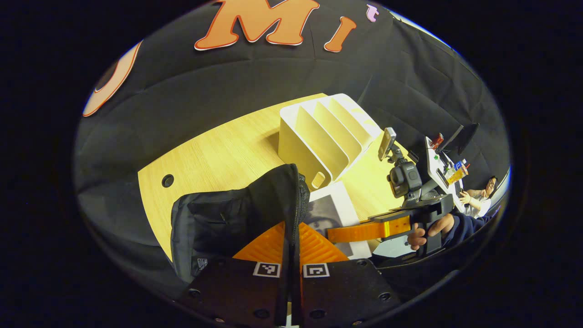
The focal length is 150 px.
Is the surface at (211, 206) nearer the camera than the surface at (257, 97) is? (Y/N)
Y
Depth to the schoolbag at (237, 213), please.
0.338 m
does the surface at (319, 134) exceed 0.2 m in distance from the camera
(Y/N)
Y
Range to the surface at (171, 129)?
0.393 m
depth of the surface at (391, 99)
0.826 m
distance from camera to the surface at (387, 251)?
0.939 m
